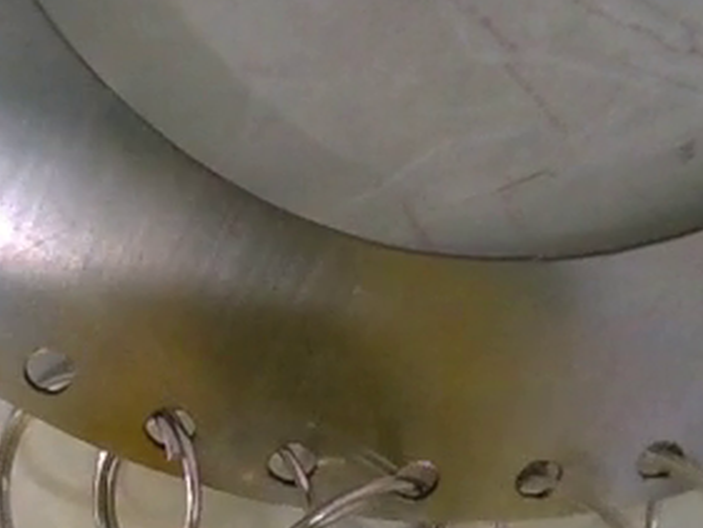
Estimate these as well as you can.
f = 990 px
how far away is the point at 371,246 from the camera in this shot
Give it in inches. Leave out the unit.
3.3
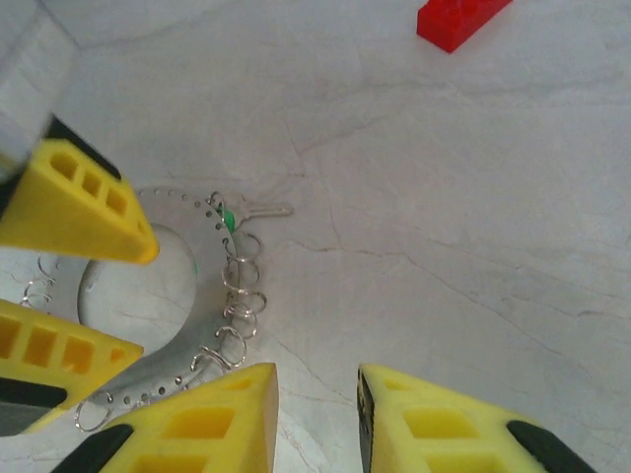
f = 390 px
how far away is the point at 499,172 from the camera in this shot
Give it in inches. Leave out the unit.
8.9
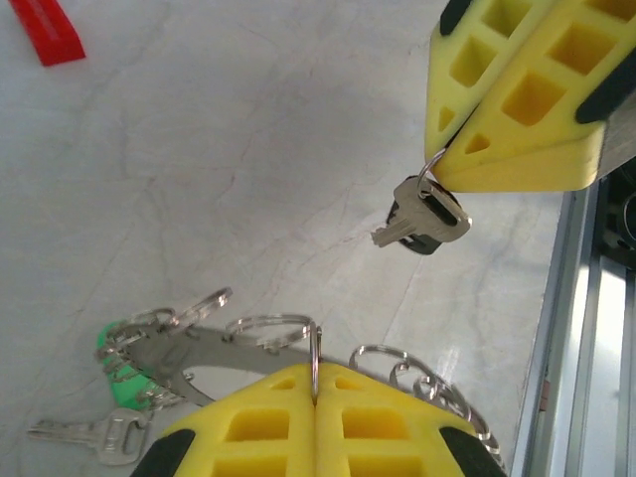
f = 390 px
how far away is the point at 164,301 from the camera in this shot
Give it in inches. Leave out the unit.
8.9
